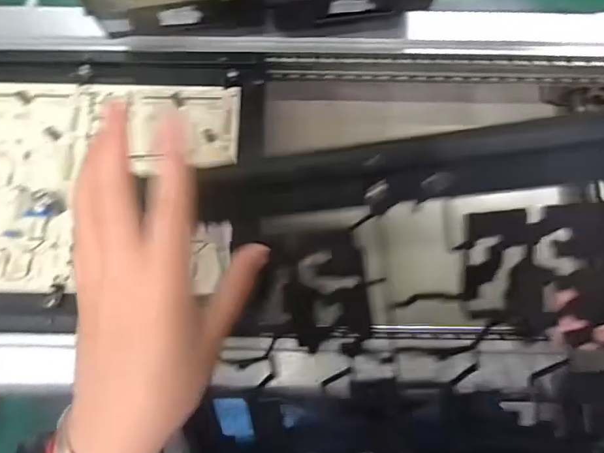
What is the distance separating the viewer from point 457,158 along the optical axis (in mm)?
244

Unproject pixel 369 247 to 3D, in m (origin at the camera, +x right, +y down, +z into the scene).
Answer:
(0.043, 0.014, 0.273)

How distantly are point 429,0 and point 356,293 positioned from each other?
272 mm

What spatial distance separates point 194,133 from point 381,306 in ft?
0.798

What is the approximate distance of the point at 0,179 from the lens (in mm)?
412

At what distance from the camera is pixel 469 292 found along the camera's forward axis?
0.276 metres

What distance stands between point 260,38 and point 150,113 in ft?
0.430

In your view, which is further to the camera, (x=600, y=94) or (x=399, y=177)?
(x=600, y=94)

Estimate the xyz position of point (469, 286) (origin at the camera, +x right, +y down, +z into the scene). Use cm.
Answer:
(10.6, 3.8, 27.4)

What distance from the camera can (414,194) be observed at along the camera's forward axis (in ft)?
0.836

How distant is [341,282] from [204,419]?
170mm

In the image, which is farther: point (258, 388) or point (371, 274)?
point (258, 388)

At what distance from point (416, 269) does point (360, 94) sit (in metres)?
0.337

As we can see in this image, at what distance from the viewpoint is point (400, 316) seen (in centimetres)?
28.9

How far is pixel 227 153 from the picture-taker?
417mm

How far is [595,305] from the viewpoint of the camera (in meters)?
0.263

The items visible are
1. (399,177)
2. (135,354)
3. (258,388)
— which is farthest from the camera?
(258,388)

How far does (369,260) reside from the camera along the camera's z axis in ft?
0.907

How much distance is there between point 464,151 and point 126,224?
0.178 meters

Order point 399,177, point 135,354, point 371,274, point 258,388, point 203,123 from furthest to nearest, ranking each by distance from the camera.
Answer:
point 203,123 → point 258,388 → point 371,274 → point 399,177 → point 135,354

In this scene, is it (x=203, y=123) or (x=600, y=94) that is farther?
(x=600, y=94)

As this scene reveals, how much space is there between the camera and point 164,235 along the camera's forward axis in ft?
0.627

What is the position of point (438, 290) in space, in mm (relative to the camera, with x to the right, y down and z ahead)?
(87, 41, 276)
